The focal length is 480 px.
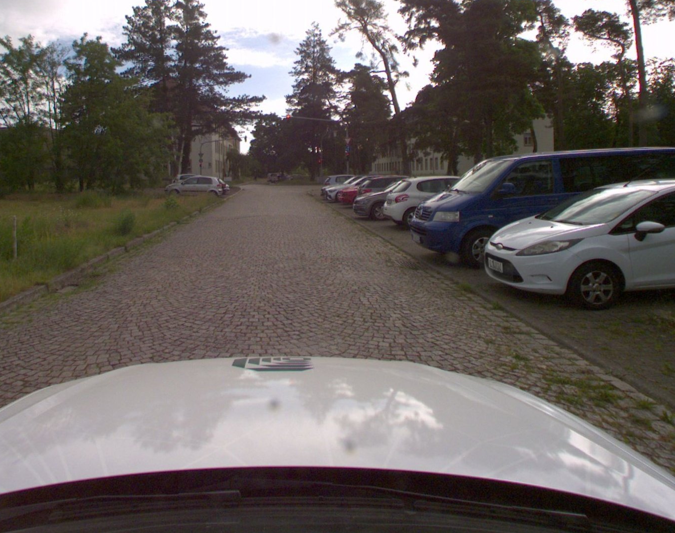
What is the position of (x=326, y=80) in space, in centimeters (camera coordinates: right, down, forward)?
(-180, -2701, 6885)

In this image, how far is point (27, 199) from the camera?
2303 centimetres

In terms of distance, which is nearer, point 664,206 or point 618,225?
point 618,225

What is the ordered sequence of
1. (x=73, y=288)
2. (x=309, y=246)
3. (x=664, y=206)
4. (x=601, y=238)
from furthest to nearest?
1. (x=309, y=246)
2. (x=664, y=206)
3. (x=73, y=288)
4. (x=601, y=238)

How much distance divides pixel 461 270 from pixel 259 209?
43.3 ft

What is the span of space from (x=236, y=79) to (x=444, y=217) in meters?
45.4

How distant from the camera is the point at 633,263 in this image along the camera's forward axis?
6.39 meters

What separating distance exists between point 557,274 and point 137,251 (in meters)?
7.79

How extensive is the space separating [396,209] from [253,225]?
4.11m

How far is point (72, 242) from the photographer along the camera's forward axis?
7.71 meters

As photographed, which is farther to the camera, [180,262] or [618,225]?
[180,262]

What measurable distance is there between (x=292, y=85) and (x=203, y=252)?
226 feet

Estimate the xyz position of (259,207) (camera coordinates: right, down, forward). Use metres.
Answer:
(-3.61, -2.61, 21.57)

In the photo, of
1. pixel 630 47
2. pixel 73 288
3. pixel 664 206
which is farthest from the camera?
pixel 630 47

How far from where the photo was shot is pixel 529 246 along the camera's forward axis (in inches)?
256

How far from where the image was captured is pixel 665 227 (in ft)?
21.1

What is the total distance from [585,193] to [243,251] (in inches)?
227

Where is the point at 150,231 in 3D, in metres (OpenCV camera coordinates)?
(-5.07, -0.87, 12.49)

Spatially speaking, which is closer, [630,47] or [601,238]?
[601,238]

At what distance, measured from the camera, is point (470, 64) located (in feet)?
109

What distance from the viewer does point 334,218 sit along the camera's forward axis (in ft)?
55.5

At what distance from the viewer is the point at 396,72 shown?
5019 cm

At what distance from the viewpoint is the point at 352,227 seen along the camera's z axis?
1447cm
